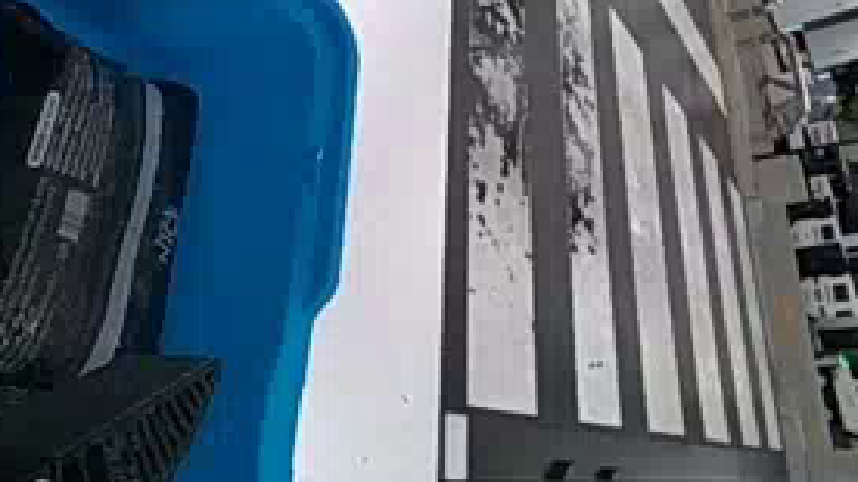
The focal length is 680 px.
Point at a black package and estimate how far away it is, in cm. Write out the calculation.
Location: (45, 247)
Edge pixels: (11, 380), (106, 61)
Apparent size = sqrt((106 - 11)^2 + (380 - 61)^2) = 333 px
Real size: about 10.0 cm
Depth = focal length * real size / apparent size = 680 * 10.0 / 333 = 20.4 cm
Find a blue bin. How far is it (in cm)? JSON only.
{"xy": [250, 38], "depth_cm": 26.6}
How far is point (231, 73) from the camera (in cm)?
27.1
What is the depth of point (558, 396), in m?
2.21
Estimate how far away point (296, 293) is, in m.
0.23
